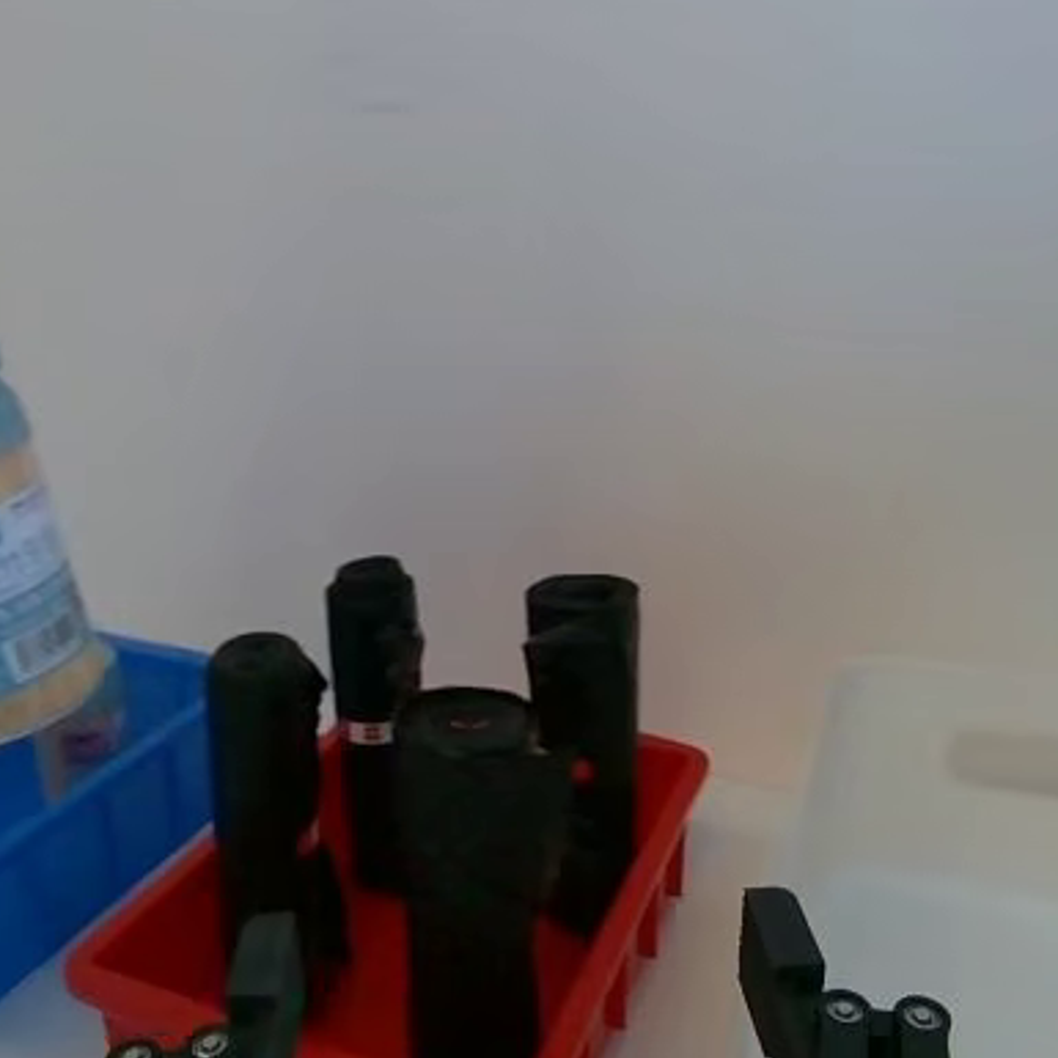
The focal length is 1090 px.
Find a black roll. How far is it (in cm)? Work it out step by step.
Position in the image: (485, 801)
Endpoints: (407, 895), (545, 891)
Size in the image = sqrt((545 - 407)^2 + (895 - 891)^2) = 138 px
True size ≈ 4.5 cm
Distance = focal length * true size / size in the image = 1090 * 4.5 / 138 = 35.5 cm
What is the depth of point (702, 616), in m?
0.588
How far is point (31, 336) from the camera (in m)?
0.713
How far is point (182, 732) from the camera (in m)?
0.532
